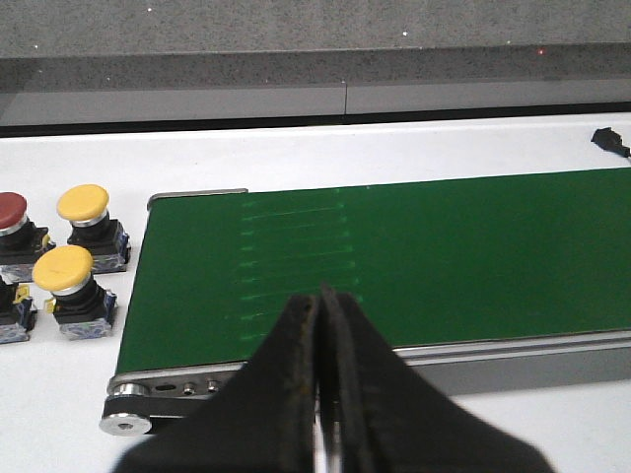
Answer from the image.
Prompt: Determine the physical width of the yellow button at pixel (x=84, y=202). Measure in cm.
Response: 3.7 cm

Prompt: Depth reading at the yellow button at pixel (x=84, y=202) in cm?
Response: 37.5 cm

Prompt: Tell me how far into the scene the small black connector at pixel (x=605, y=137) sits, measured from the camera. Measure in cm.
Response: 53.9 cm

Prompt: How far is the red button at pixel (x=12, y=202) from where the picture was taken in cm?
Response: 37.5 cm

